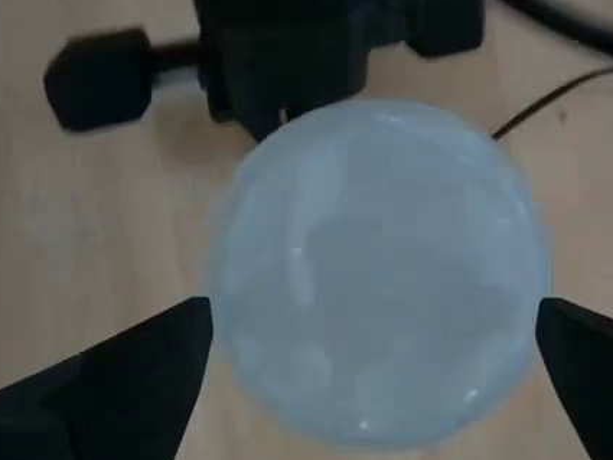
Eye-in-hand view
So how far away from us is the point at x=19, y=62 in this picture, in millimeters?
Close to 296 millimeters.
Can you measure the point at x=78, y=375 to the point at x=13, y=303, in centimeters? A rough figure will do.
Approximately 28 centimeters.
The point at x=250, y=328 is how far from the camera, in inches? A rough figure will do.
5 inches from the camera.
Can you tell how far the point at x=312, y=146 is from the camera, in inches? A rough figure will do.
It's roughly 5 inches from the lens.
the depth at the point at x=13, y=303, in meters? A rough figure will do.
Depth: 0.30 meters.
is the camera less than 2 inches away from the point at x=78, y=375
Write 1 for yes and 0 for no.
0
